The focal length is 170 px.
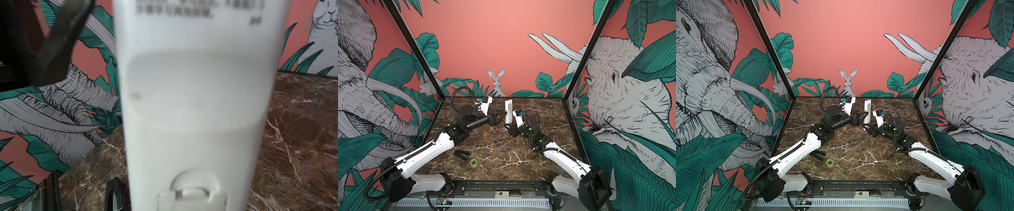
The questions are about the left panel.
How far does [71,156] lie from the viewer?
695 mm

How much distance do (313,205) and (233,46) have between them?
33.9 centimetres

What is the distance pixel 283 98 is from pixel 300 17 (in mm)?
195

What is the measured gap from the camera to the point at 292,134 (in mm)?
342

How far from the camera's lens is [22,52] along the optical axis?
0.351 feet

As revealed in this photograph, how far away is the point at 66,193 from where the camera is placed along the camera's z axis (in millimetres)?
548

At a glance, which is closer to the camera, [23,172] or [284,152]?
[284,152]

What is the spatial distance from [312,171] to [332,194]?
0.043 meters

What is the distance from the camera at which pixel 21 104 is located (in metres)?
0.582

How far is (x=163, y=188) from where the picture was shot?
55mm

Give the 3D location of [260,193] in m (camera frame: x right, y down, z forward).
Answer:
(0.172, 0.155, 0.291)

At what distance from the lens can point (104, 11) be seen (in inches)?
25.29

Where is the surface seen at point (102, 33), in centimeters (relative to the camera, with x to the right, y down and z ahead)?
(-23.2, -23.6, 65.5)

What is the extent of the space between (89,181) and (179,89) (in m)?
0.594

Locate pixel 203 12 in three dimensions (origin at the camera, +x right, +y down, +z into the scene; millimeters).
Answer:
(9, -21, 42)

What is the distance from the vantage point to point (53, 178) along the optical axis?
639mm

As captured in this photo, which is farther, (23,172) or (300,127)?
(23,172)

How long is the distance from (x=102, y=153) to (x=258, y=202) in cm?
51.4

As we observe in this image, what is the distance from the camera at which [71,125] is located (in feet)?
2.195

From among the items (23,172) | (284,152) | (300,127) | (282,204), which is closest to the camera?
(282,204)

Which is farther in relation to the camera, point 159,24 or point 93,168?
point 93,168

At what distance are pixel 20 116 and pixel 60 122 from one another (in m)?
0.108

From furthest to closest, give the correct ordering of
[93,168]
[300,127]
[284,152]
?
[93,168] > [300,127] > [284,152]
